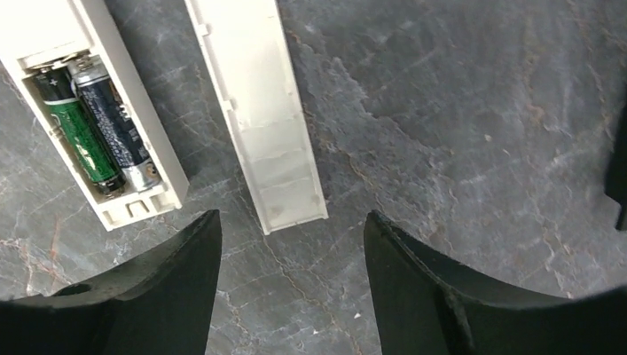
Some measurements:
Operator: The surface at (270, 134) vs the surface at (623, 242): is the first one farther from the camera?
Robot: No
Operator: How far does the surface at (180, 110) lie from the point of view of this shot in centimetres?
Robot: 14.2
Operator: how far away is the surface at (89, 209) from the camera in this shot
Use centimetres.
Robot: 15.3
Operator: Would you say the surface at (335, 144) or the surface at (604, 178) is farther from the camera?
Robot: surface at (604, 178)
